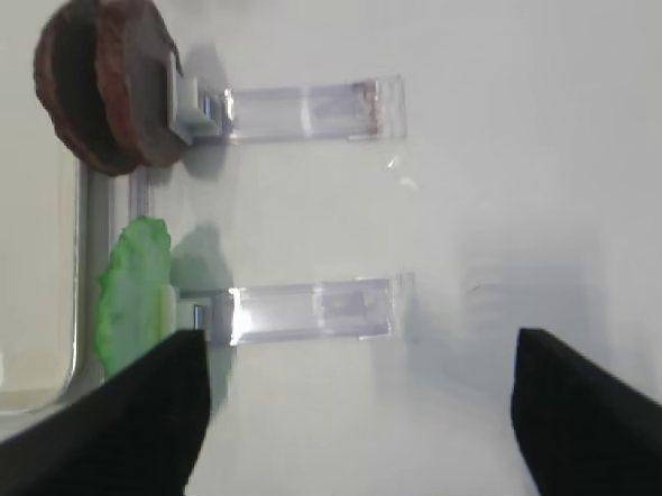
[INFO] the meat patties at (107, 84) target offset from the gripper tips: Left: 12 centimetres / up: 5 centimetres / forward: 17 centimetres
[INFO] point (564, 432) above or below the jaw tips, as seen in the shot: Below
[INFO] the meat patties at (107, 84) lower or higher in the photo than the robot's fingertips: Higher
